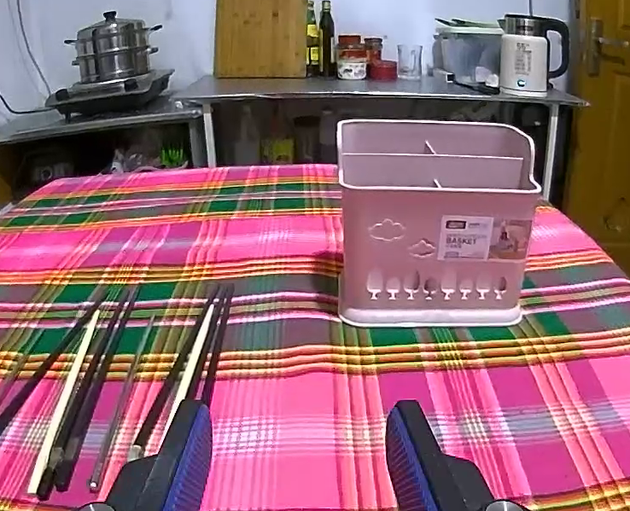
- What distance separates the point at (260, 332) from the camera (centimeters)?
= 39.8
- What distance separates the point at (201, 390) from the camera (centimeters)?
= 33.7
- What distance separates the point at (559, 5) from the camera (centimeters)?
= 167.6
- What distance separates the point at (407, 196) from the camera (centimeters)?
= 36.0
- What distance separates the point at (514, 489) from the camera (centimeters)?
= 25.3
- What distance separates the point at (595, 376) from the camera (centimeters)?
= 33.2
